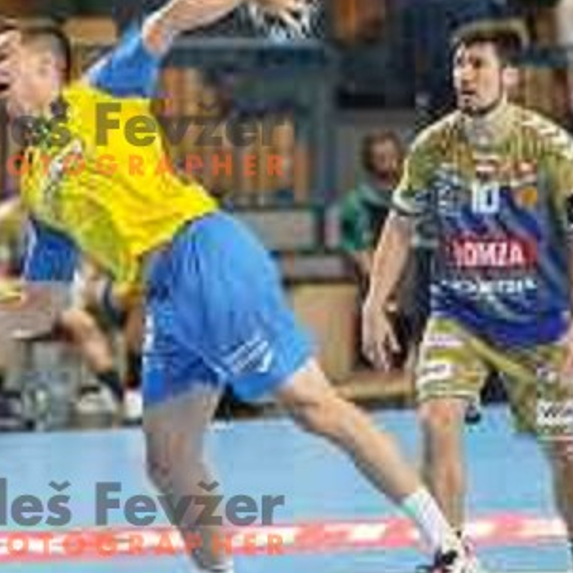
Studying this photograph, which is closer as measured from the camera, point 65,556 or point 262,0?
point 262,0

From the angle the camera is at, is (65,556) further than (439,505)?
Yes

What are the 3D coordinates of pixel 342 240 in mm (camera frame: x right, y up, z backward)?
(340, 282, -20790)

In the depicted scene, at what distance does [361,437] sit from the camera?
33.9 ft

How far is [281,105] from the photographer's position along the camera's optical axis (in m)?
21.7

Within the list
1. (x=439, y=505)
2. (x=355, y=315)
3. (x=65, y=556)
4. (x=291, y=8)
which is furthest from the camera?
(x=355, y=315)

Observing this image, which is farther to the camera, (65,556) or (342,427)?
(65,556)

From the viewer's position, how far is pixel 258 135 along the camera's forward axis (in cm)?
2140

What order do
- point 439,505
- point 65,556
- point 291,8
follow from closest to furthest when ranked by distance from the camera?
1. point 291,8
2. point 439,505
3. point 65,556

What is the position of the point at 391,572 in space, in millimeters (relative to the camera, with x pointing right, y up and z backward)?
(413, -1120, -13430)

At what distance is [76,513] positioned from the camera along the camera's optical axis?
15411 millimetres

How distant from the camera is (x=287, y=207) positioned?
21336 millimetres

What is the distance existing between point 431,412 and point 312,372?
4.86 ft

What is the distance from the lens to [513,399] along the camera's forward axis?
12.0m

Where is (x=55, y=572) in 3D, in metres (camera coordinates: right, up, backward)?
(-0.92, -1.14, -13.67)

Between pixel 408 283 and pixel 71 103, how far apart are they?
985 centimetres

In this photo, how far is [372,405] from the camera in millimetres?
20061

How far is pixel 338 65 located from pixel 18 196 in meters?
3.28

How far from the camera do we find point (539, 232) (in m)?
11.9

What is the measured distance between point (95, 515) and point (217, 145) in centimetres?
610

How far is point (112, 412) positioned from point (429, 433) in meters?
7.58

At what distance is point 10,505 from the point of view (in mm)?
15690

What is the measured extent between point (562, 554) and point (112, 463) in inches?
156
